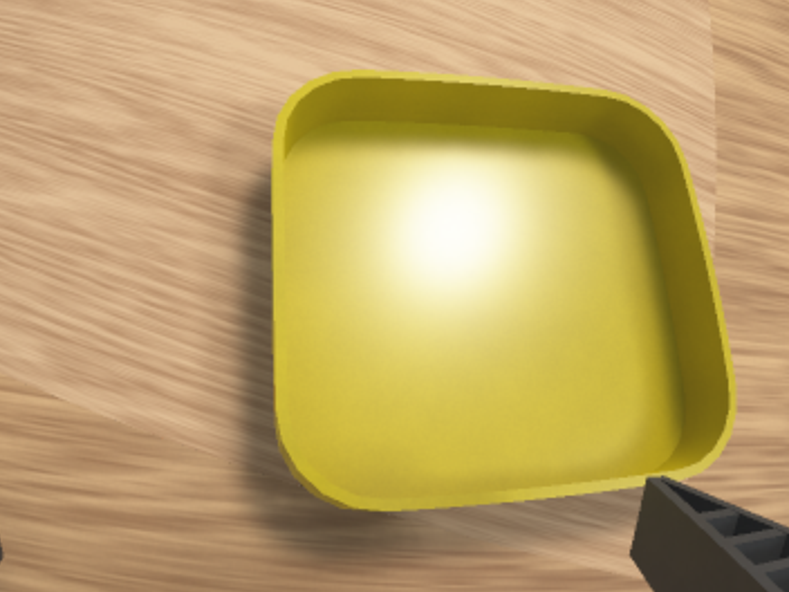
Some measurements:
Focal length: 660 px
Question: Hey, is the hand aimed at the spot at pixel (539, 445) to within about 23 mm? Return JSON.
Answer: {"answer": false}

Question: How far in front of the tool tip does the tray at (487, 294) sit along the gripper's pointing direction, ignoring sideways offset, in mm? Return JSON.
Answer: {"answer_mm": 64}

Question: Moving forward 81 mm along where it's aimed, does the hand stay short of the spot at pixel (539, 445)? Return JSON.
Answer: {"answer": false}

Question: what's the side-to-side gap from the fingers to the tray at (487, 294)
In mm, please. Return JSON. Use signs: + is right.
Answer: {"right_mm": 40}

